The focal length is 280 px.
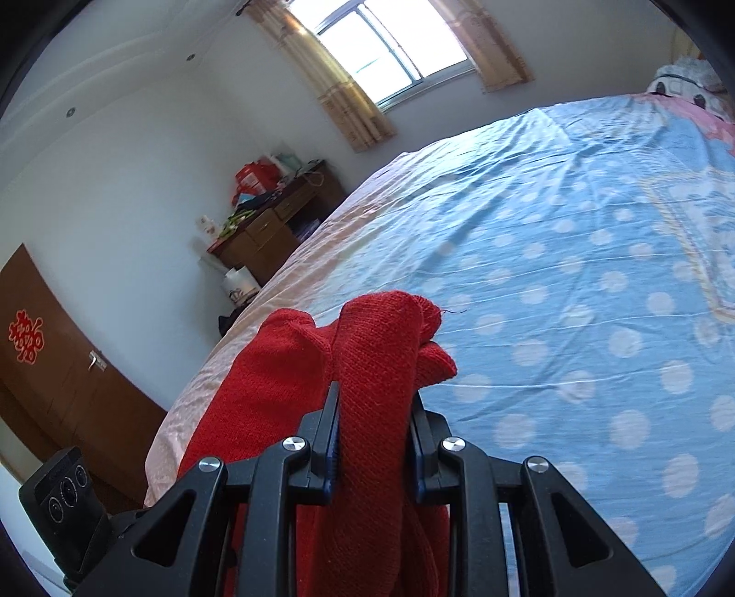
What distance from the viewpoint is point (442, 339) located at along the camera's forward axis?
0.907 feet

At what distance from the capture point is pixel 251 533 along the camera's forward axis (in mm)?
45

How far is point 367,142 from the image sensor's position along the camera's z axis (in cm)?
190.9

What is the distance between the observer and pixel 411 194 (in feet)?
2.206

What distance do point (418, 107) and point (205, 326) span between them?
2.318m

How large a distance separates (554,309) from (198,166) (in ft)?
8.824

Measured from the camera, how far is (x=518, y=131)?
675 mm

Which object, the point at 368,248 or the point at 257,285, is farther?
the point at 257,285

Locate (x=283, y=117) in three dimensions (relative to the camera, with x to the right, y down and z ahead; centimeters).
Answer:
(-80.4, -183.5, 204.6)

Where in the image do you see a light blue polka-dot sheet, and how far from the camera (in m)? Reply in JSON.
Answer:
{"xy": [574, 284], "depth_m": 0.218}

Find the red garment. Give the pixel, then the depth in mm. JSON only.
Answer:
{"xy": [368, 368], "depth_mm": 102}

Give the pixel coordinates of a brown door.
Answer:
(51, 368)

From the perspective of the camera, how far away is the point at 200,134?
1.845m

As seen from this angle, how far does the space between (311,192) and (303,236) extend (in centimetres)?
41.2

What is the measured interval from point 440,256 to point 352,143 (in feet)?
6.795

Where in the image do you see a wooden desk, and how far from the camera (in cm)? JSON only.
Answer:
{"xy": [279, 220], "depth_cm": 189.4}

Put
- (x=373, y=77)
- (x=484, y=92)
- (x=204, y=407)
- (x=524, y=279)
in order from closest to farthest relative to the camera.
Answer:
(x=524, y=279) < (x=204, y=407) < (x=484, y=92) < (x=373, y=77)

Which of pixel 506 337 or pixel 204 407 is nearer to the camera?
pixel 506 337

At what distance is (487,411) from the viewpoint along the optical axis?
0.193 meters

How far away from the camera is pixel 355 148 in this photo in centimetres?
199.2

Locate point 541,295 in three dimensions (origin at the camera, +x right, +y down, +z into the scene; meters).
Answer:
(0.165, -0.020, 0.236)
